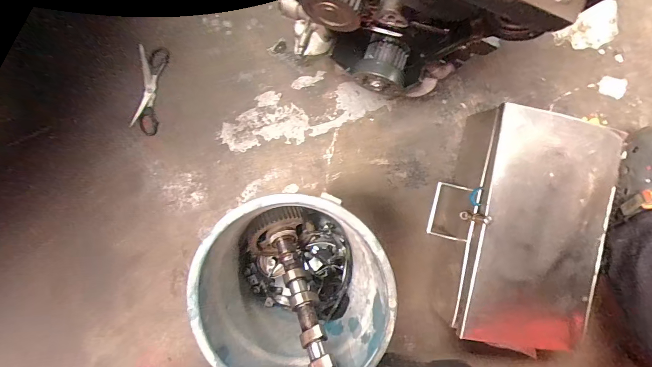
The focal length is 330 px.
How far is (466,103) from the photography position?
26.82 inches

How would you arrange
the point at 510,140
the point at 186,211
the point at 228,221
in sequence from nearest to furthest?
the point at 228,221 < the point at 510,140 < the point at 186,211

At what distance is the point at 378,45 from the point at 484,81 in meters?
0.361

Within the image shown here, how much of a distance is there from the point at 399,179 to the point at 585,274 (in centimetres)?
35.9

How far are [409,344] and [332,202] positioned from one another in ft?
1.305

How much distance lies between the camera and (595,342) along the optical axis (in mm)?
730

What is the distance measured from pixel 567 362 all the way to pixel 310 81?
0.819 metres

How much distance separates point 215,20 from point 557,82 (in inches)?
27.83

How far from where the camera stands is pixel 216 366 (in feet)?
1.389

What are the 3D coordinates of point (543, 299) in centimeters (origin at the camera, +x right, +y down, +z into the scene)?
(37.2, 19.9, 56.8)

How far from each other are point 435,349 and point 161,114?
0.720m

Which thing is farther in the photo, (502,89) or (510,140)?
(502,89)

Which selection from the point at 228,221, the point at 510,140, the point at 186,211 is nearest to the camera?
the point at 228,221

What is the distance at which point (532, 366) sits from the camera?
722 mm

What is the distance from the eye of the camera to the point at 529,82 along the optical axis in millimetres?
689

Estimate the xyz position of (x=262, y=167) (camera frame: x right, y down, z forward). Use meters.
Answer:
(-0.125, -0.032, 0.659)

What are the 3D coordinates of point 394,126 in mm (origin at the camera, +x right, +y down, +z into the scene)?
(138, -116, 673)

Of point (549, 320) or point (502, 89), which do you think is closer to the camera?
point (549, 320)

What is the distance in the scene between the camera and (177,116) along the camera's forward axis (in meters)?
0.651

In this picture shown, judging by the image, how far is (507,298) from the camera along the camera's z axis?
0.557 metres

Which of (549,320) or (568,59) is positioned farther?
(568,59)

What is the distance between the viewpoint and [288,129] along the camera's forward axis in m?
0.661

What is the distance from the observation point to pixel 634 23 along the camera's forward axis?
69.4cm
